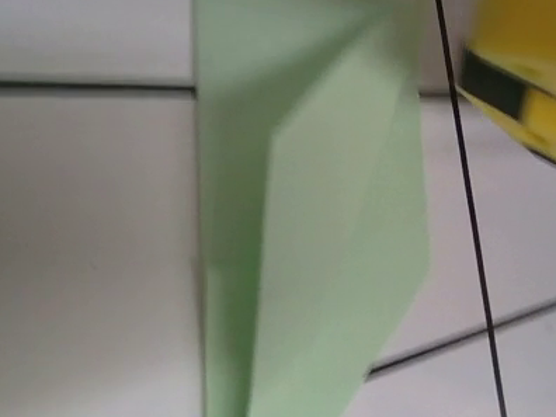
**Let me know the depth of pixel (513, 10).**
It's 11.0 cm away.

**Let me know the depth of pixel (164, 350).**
It's 15.6 cm away.

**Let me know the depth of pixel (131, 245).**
It's 15.6 cm away.

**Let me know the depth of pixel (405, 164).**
It's 21.3 cm away.

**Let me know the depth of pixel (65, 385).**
It's 14.2 cm away.

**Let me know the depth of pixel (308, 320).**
It's 18.1 cm away.

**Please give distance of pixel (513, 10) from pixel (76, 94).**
It comes to 11.0 cm.

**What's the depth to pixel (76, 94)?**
Pixel (76, 94) sits about 15.4 cm away.

